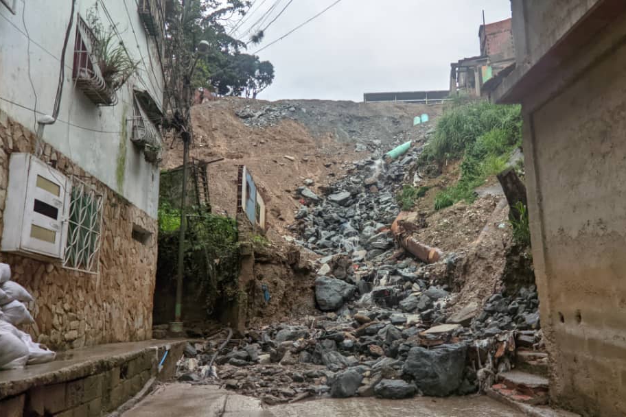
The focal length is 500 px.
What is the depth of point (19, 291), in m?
3.764
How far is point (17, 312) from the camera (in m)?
3.670
